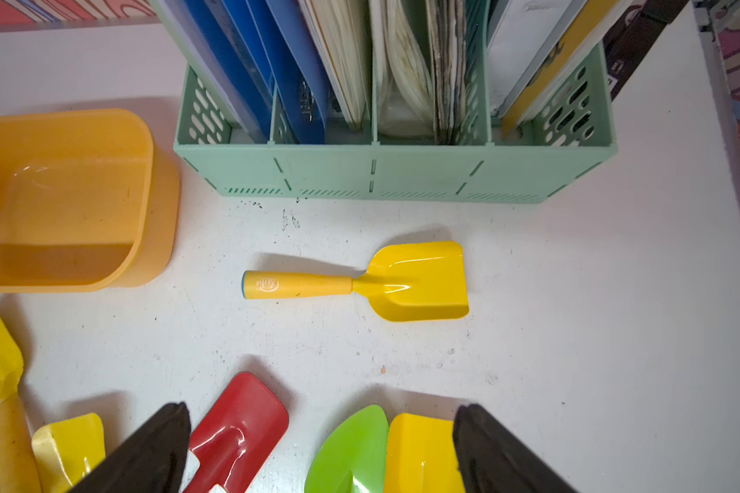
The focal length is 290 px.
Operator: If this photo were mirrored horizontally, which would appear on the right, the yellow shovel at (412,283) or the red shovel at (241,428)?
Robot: the red shovel
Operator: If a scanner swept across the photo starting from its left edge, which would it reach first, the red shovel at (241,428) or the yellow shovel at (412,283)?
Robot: the red shovel
